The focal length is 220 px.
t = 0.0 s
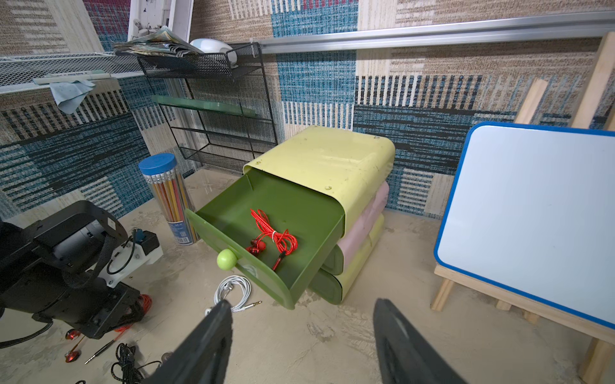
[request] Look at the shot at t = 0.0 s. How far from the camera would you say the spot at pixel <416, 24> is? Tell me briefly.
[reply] Estimated at 41.9 cm.
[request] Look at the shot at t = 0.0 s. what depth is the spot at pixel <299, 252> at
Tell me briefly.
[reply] 30.7 cm, roughly.
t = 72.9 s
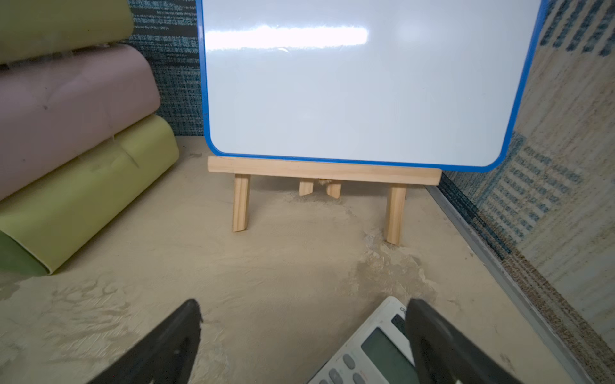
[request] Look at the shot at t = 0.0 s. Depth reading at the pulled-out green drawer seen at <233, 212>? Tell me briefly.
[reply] Roughly 37.4 cm.
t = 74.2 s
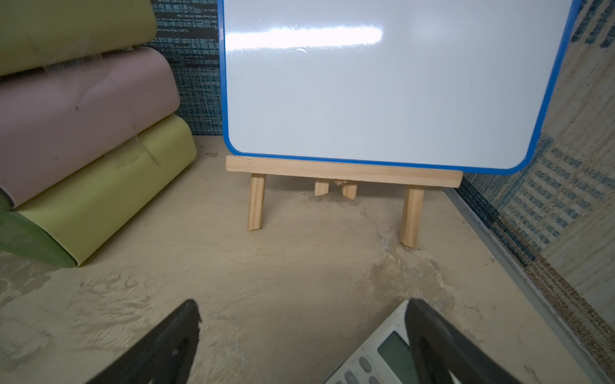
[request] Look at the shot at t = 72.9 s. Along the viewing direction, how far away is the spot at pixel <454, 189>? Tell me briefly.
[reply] About 37.5 cm.
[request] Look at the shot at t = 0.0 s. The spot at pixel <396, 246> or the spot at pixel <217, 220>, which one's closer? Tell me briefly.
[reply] The spot at pixel <217, 220>, by the look of it.
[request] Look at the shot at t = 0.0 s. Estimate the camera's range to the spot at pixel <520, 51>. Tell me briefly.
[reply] 37.8 cm, roughly.
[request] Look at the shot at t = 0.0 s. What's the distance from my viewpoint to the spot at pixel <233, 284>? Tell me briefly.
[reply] 44.8 cm, roughly.
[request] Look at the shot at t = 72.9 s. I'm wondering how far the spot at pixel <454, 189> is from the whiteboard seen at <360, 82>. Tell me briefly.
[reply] Roughly 28.7 cm.
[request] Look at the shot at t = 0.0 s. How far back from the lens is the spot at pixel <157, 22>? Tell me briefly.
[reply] Roughly 51.4 cm.
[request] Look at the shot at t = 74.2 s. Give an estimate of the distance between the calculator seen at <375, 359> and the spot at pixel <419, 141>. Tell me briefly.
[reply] Approximately 17.8 cm.
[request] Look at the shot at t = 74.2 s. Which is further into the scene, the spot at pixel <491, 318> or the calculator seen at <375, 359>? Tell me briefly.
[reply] I'd go with the spot at pixel <491, 318>.
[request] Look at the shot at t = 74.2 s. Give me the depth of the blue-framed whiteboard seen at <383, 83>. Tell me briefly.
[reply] Estimated at 19.8 cm.
